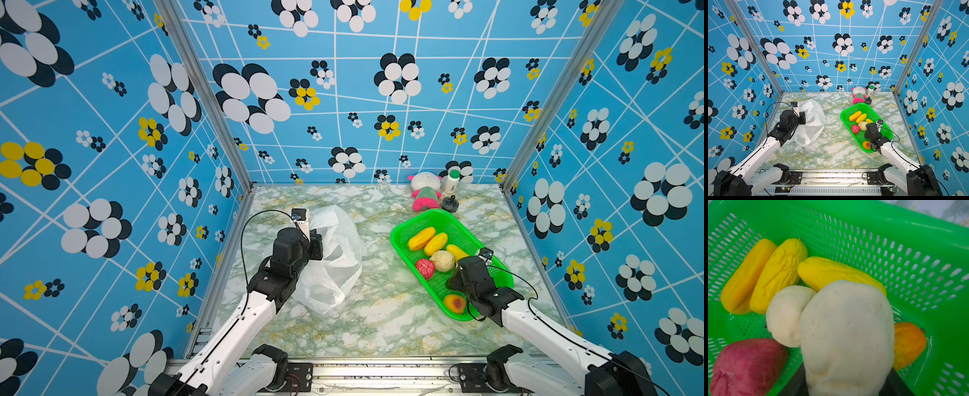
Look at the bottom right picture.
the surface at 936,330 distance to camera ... 5.0 in
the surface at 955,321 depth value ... 4.1 in
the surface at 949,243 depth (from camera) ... 2.8 in
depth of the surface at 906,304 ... 5.5 in
